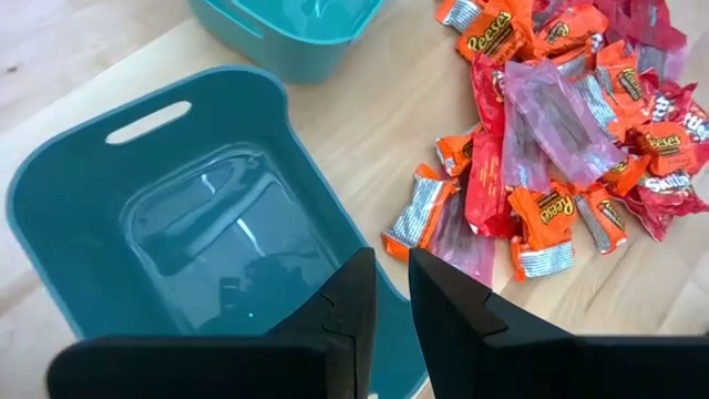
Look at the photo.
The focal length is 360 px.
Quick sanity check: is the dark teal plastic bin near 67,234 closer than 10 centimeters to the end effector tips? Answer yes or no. no
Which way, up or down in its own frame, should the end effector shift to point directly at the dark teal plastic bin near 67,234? down
